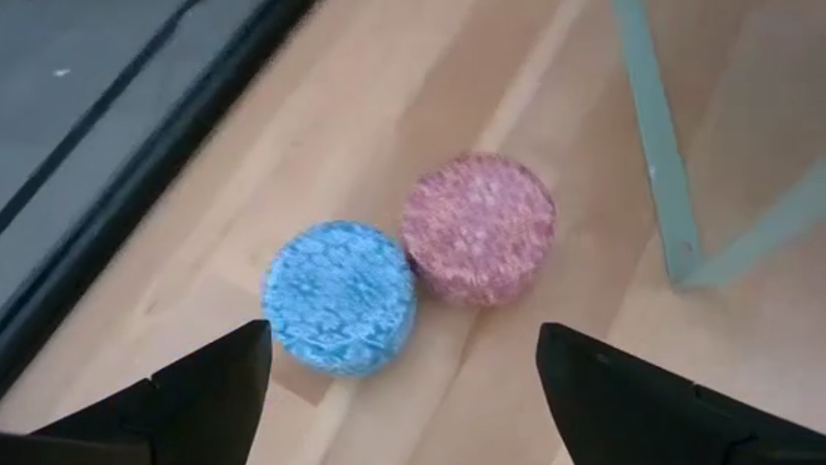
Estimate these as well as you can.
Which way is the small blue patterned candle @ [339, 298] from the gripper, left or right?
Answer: left
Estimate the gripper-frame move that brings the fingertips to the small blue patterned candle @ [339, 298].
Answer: 1.8 cm to the left / 2.5 cm down / 7.7 cm forward
